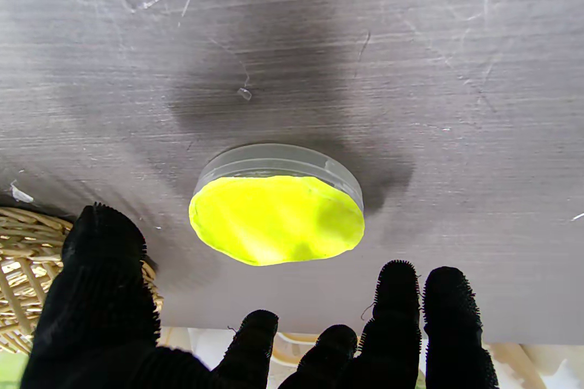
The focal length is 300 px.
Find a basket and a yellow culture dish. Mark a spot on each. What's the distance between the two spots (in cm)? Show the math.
Basket: pixel (7, 240), depth ≈ 17.1 cm
Yellow culture dish: pixel (272, 220), depth ≈ 15.1 cm
Difference in the image plane ≈ 15.5 cm
Depth difference = 17.1 - 15.1 = 2.0 cm
Total distance = sqrt(difference in the image plane^2 + depth difference^2) = sqrt(15.5^2 + 2.0^2) = 15.6 cm
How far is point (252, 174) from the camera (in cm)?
12.4
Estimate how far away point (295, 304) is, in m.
0.359
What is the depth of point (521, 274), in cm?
23.8
